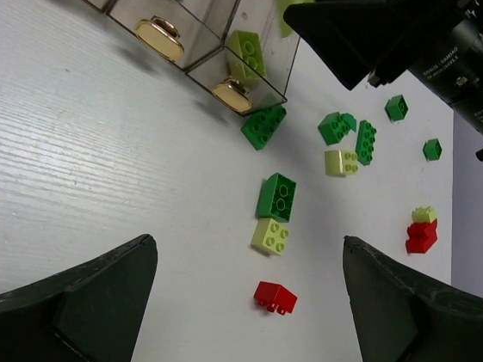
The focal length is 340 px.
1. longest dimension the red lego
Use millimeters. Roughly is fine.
Roughly 44 millimetres.
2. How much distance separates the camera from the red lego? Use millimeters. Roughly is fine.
The red lego sits about 345 millimetres away.
